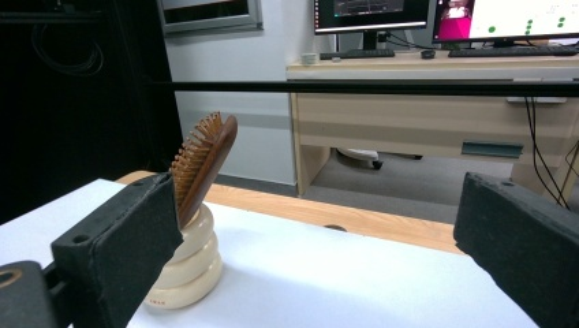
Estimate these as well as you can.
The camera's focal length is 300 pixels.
How far apart, point to point, are the cup at pixel 187,267 and the desk at pixel 422,116? Answer in centimetres. Round it. Answer in JSON.
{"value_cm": 126}

From where this photo was taken, how far away is point 407,167? Answer in centimetres. Round it. Answer in JSON.
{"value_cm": 201}

Camera-to-desk at pixel 422,116 range? Answer in centimetres. Round it. Answer in JSON.
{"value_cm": 132}

Determine whether point 150,93 or the cup at pixel 187,267 is closer to the camera. Answer in JSON.
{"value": "cup at pixel 187,267"}

distance camera point 428,89
Answer in centimetres. Round it. Answer in JSON.
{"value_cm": 98}

Distance from camera to point 280,198: does it exceed 30 cm? Answer in JSON.
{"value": true}

Point 473,17 is how far from point 478,67? Answer in centimetres. Round it. Answer in JSON.
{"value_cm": 41}

In this picture, how far from the camera is point 478,67? Answer in centimetres. Round it. Answer in JSON.
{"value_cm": 111}

